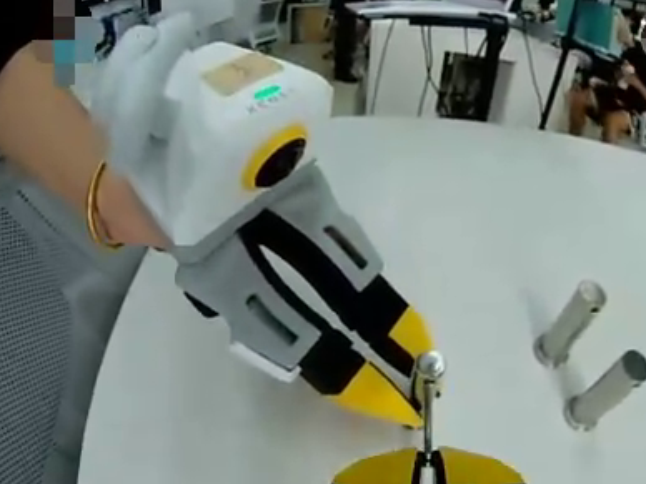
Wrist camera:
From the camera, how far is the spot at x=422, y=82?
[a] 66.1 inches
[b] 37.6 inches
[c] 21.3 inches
[a]
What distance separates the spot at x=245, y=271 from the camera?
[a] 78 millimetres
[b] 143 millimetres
[b]
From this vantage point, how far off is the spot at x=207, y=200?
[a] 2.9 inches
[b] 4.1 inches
[b]
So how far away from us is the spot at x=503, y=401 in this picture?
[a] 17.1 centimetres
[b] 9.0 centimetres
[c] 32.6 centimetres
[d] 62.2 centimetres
[a]
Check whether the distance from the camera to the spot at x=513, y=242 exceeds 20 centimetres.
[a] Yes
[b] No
[a]
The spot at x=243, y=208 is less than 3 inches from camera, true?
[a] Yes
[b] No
[b]
